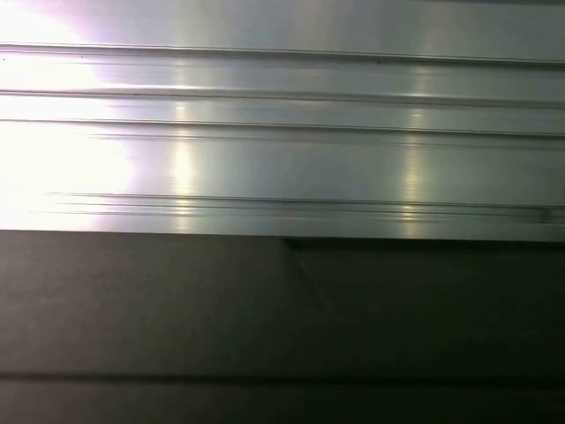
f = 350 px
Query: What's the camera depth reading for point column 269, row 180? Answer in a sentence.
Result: I'd estimate 8.3 inches.
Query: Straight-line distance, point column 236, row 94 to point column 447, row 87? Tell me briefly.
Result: About 4.5 inches.
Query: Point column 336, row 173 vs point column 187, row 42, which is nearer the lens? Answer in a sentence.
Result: The closer one is point column 187, row 42.
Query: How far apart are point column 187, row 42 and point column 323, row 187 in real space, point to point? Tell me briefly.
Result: roughly 4.3 inches
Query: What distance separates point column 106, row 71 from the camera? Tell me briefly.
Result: About 7.3 inches.
